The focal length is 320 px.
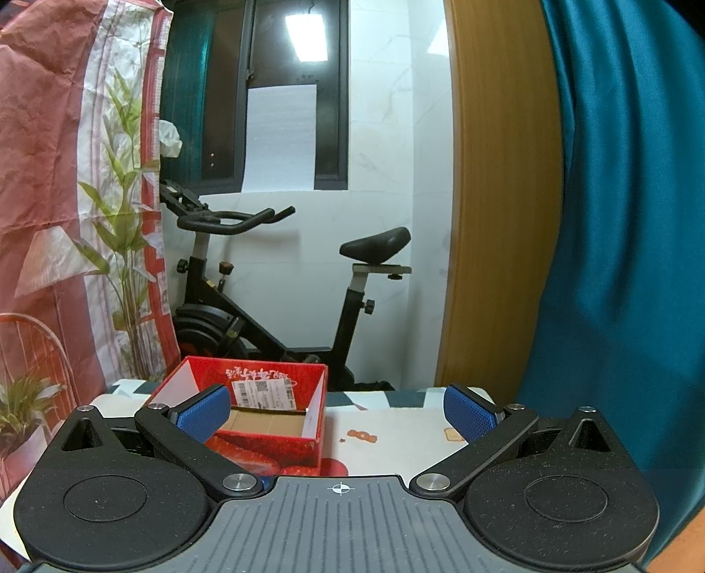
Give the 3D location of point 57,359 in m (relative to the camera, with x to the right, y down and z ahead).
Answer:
(-0.614, 0.113, 0.525)

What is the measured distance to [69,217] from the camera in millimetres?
541

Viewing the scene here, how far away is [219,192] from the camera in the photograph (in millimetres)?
1418

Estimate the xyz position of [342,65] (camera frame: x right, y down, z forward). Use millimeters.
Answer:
(25, -1152, 1249)

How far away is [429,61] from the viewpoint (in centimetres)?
86.9

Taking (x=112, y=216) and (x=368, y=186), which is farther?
(x=368, y=186)

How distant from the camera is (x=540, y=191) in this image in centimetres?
70.6

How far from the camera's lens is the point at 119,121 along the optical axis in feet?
2.131

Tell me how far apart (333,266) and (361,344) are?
381 millimetres

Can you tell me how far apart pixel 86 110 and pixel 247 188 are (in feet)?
3.106

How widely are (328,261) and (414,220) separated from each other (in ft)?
1.321

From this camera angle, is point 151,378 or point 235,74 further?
point 235,74

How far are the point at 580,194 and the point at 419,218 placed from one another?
0.849m

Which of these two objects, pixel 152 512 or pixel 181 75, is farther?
pixel 181 75

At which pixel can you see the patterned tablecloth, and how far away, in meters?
(397, 454), 0.571 meters

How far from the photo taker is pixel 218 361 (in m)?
0.657

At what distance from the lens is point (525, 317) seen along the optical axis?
815 mm

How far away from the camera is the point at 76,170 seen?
21.02 inches
